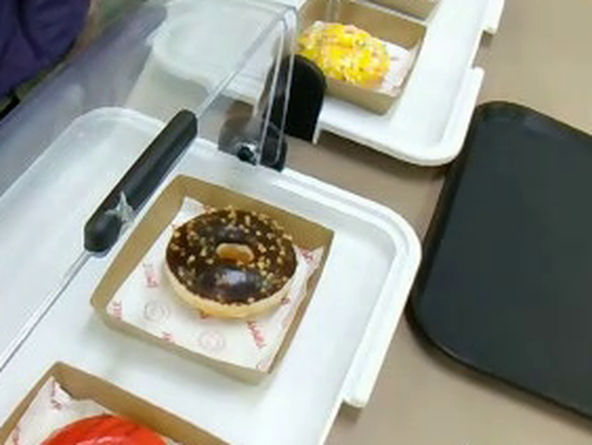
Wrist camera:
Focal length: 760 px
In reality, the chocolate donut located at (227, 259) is 0.093 metres wide.
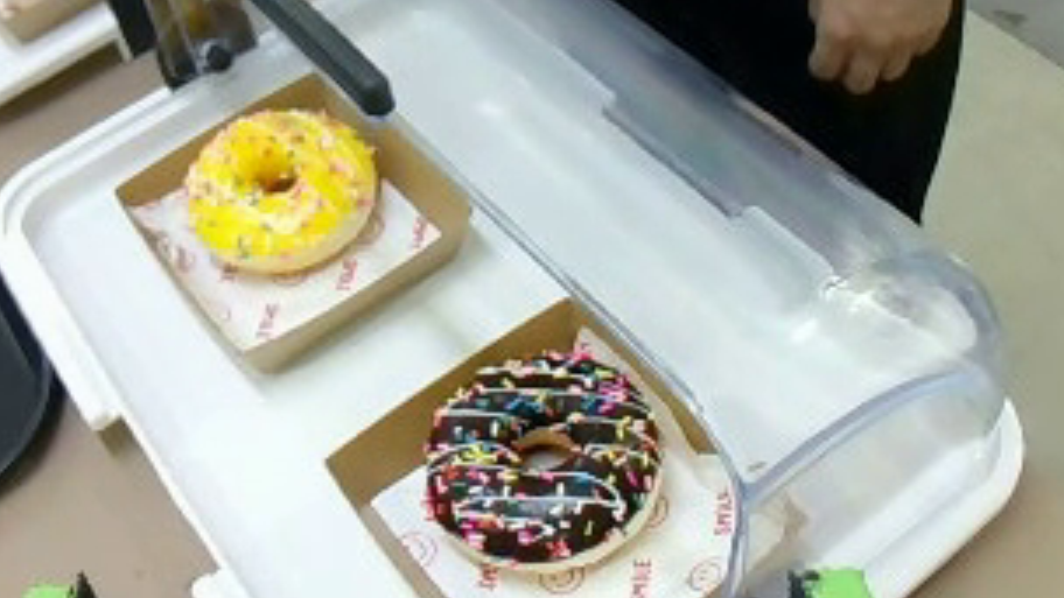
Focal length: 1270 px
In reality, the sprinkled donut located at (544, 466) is 0.090 metres wide.
